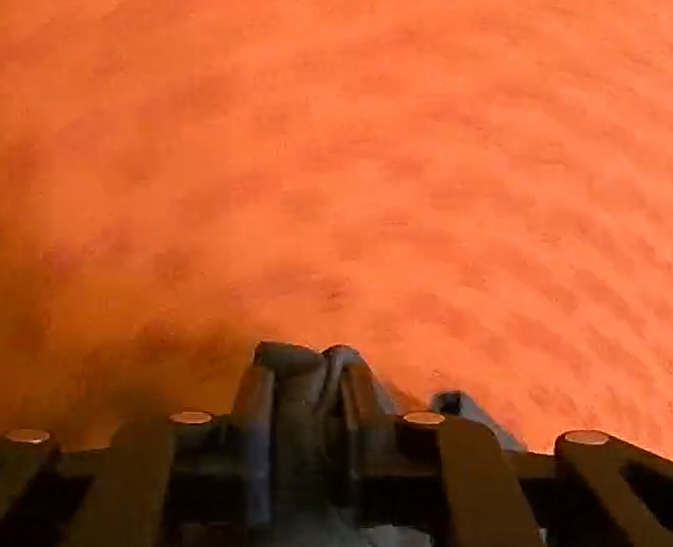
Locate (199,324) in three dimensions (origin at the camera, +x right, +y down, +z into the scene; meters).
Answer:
(-0.043, 0.017, 0.237)

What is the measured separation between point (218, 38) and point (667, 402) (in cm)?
29.8

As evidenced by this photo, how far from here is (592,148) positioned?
1.140 ft

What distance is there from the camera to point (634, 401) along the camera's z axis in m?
0.359

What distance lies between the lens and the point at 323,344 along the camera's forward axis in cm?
26.1

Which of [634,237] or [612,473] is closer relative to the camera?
[612,473]

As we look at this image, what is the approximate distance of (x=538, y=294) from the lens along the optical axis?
321 mm

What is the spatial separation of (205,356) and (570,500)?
0.552ft

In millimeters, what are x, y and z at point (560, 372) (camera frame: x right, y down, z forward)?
(101, 46, 327)

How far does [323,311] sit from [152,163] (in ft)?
0.256

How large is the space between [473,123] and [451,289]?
70 mm

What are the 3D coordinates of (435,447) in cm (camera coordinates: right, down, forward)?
(1.3, 2.3, 9.8)

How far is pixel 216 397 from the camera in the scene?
23.8cm

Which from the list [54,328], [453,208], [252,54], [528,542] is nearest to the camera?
[528,542]

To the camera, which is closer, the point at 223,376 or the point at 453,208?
the point at 223,376

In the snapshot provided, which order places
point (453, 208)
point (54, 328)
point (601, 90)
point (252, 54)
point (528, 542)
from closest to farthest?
point (528, 542)
point (54, 328)
point (252, 54)
point (453, 208)
point (601, 90)

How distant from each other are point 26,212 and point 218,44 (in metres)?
0.086

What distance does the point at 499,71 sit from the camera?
0.314m

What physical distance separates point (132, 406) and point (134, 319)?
1.06 inches

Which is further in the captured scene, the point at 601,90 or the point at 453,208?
the point at 601,90

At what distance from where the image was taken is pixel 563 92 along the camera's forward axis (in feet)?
1.107

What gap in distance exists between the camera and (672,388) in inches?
14.92

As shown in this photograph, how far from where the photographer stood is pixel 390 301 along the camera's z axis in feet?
0.909
